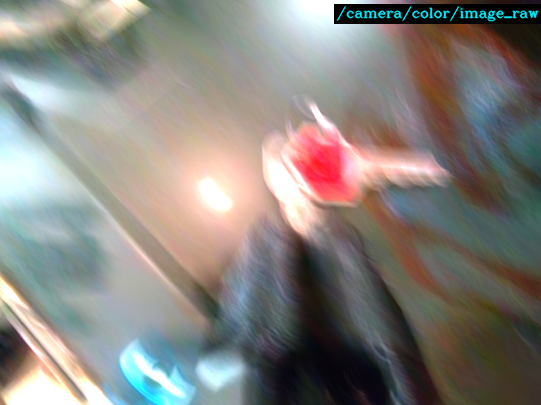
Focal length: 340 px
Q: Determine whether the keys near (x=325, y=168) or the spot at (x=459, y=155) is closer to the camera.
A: The keys near (x=325, y=168)
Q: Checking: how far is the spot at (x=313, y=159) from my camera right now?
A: Approximately 114 millimetres
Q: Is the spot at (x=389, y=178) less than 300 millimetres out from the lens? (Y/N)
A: Y
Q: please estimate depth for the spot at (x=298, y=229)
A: Approximately 107 millimetres
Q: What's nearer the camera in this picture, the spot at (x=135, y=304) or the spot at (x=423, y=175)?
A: The spot at (x=135, y=304)
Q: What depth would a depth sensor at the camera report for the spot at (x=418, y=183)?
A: Approximately 137 millimetres
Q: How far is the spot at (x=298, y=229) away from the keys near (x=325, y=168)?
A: Approximately 24 millimetres
